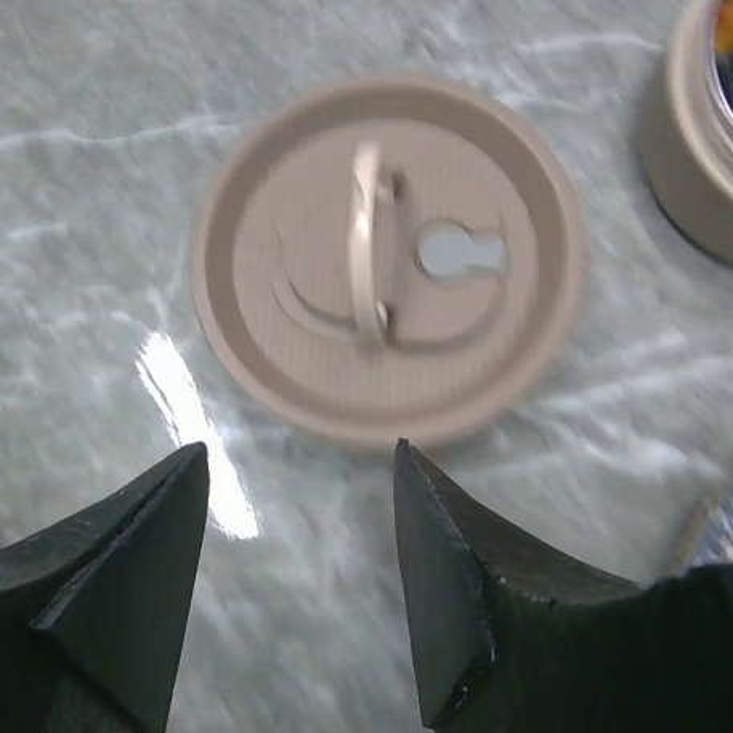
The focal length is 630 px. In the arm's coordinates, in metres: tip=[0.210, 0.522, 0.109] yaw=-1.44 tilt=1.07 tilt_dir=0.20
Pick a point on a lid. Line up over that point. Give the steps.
Lid: at (392, 249)
Where the gripper would land: (337, 476)
Offset right in the image ≈ 0.022 m
Offset up in the image ≈ 0.063 m
Image right, in the arm's axes = (cos(yaw), sin(yaw)) = (cos(-1.44), sin(-1.44)) = (0.130, -0.991)
Image up, in the arm's axes = (-sin(yaw), cos(yaw)) = (0.991, 0.130)
Move = offset right · image right + offset up · image up = 0.022 · (0.130, -0.991) + 0.063 · (0.991, 0.130) = (0.065, -0.014) m
Goal = tip + move = (0.210, 0.522) + (0.065, -0.014) = (0.275, 0.508) m
Length of the move = √(0.065² + (-0.014)²) = 0.066 m
Already lined up (within 0.02 m)? 0.066 ≥ 0.02, so no
